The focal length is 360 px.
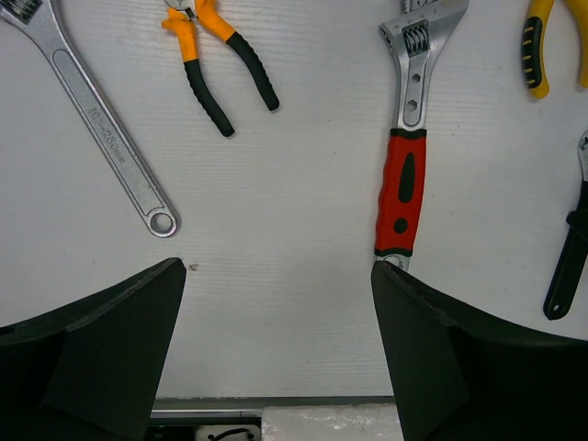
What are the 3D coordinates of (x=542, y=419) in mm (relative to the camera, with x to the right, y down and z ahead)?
(38, 29, 54)

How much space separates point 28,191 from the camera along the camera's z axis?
0.287m

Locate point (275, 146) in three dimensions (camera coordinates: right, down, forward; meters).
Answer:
(-0.012, -0.064, 0.290)

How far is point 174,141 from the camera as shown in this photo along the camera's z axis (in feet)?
0.932

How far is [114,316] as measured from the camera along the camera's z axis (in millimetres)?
93

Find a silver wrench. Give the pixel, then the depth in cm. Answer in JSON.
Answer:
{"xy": [111, 138], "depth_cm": 27.5}

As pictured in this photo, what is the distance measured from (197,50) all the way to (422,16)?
0.551 ft

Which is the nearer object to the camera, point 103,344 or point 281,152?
point 103,344

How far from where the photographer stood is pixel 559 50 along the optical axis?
0.932 feet

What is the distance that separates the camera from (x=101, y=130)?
273 mm

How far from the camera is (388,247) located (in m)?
0.307

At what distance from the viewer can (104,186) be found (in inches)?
11.41

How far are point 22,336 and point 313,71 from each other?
0.858 feet

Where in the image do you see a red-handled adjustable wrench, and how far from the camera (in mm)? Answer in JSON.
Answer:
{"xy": [401, 178], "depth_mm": 290}

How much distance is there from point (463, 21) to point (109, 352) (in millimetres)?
320

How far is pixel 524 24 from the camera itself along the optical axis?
0.277 metres

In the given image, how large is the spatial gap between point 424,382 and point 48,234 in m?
0.315

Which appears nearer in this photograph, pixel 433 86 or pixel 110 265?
pixel 433 86
